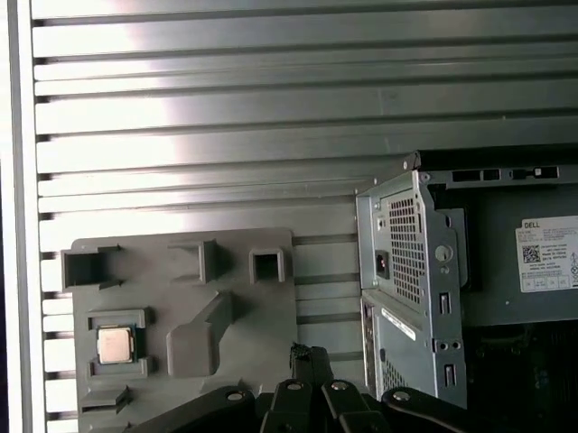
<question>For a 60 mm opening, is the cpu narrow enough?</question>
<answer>yep</answer>
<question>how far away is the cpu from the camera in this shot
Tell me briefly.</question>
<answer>The scene depth at the cpu is 334 mm.</answer>
